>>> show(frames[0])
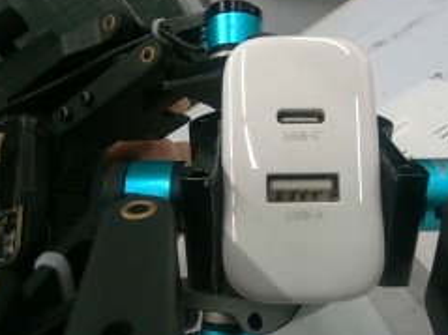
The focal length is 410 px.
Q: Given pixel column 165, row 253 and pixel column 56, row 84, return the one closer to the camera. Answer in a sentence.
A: Pixel column 165, row 253 is closer.
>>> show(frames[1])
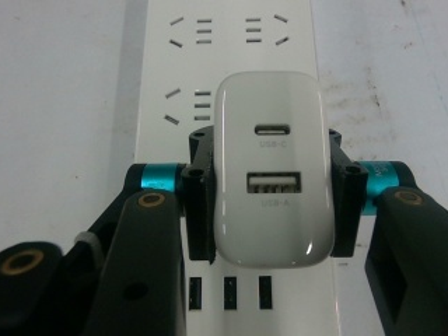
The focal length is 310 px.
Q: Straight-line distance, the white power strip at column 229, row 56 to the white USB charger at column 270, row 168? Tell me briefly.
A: Close to 82 mm.
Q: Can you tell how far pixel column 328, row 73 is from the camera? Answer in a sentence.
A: I'd estimate 178 mm.
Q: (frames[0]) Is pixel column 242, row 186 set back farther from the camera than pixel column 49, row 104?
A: No.
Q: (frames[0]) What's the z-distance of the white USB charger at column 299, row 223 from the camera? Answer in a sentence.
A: It's about 80 mm away.
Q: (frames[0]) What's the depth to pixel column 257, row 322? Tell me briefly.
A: About 88 mm.
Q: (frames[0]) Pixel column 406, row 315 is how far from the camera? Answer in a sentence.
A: The camera is 176 mm from pixel column 406, row 315.
